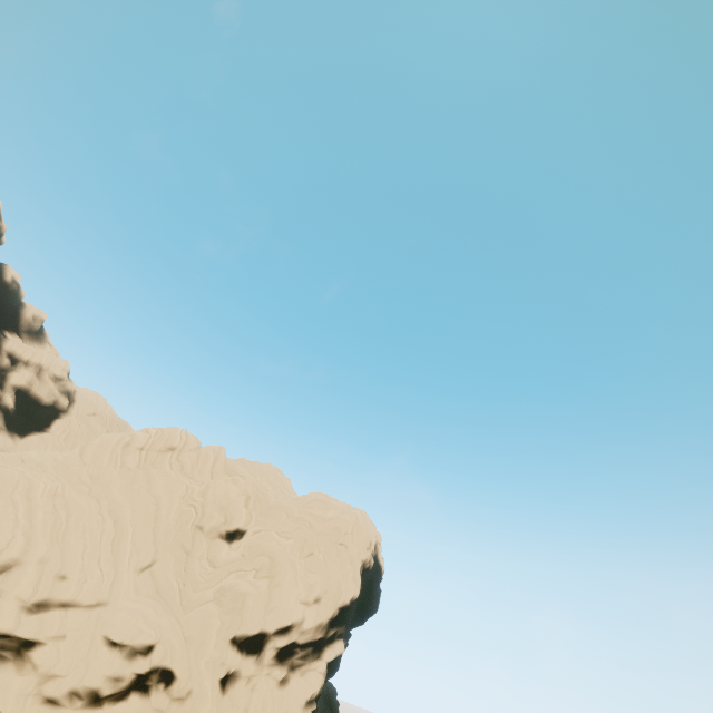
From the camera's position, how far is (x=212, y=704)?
23781 millimetres

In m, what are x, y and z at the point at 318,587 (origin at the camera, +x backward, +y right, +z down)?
(-30.84, -3.33, 20.00)

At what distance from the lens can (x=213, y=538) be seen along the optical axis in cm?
3478

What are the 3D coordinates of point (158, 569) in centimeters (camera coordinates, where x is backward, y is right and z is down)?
(-3034, -1683, 1816)

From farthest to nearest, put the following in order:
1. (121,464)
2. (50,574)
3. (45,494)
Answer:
1. (121,464)
2. (45,494)
3. (50,574)

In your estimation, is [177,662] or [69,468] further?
[69,468]

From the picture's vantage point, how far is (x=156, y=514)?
110 feet

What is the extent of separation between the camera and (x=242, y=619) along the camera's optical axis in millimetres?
27422

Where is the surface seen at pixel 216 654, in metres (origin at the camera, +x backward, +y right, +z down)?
(-25.73, -10.09, 21.51)

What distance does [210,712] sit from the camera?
23.4 meters

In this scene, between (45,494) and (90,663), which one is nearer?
(90,663)

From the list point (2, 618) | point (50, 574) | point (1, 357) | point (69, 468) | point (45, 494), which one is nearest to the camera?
point (2, 618)

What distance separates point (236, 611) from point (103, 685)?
28.2 feet

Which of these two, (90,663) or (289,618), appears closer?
(90,663)

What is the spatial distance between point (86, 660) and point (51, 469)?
16.5 m

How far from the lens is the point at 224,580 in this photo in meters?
29.9

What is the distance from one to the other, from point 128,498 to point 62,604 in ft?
32.0

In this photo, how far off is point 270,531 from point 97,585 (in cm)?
1362

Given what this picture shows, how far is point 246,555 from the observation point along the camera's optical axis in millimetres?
32812

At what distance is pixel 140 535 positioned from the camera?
3119 centimetres

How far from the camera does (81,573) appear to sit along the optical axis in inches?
1019

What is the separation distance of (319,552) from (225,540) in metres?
9.40

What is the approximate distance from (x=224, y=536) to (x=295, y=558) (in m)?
7.95
